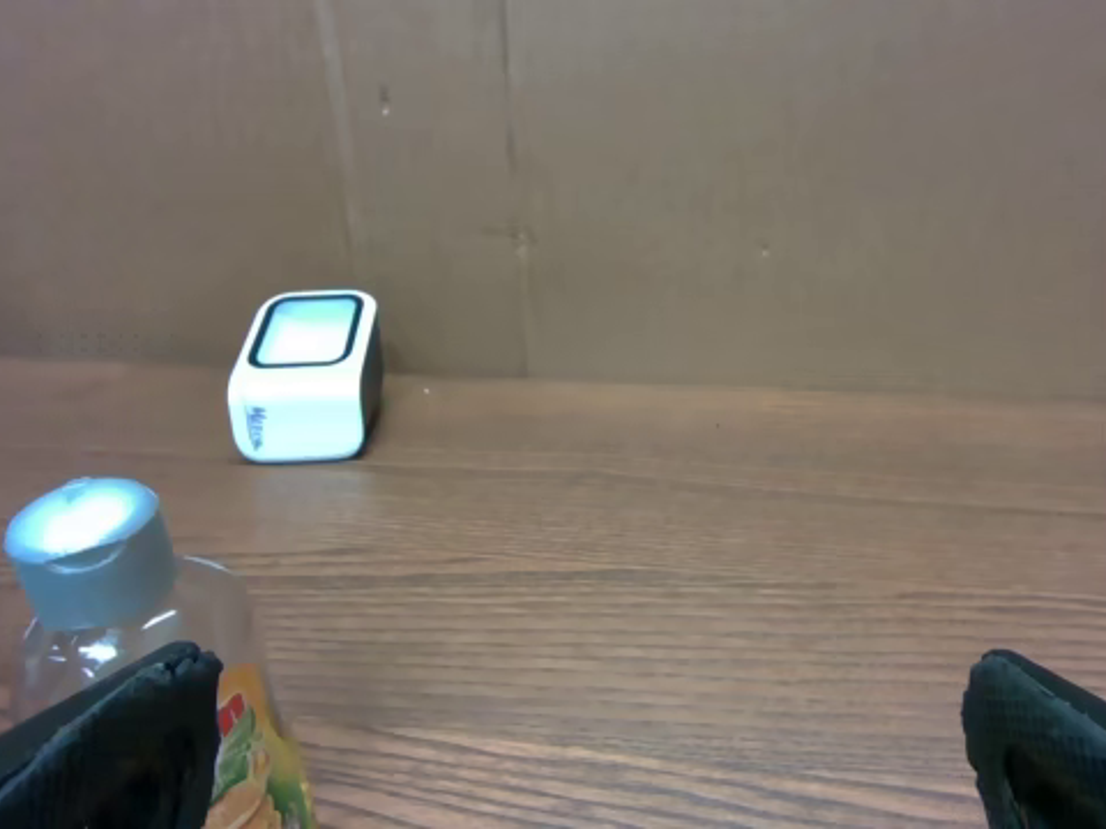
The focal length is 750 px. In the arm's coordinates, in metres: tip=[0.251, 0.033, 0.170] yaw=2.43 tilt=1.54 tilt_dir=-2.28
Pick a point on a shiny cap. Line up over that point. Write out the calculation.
Shiny cap: pixel (91, 551)
Spot straight below the gripper: below the picture
Gap right in the picture ~ -0.122 m
Gap up in the picture ~ 0.070 m
Picture right, in the arm's axes = (cos(yaw), sin(yaw)) = (cos(2.43), sin(2.43)) = (-0.757, 0.653)
Picture up, in the arm's axes = (-sin(yaw), cos(yaw)) = (-0.653, -0.757)
Move = gap right * picture right + gap up * picture up = -0.122 * (-0.757, 0.653) + 0.070 * (-0.653, -0.757) = (0.047, -0.133) m
New position = tip + move = (0.251, 0.033) + (0.047, -0.133) = (0.298, -0.100) m
Length of the move = sqrt(0.047**2 + (-0.133)**2) = 0.141 m
Already lined up (within 0.02 m)? 0.141 >= 0.02, so no
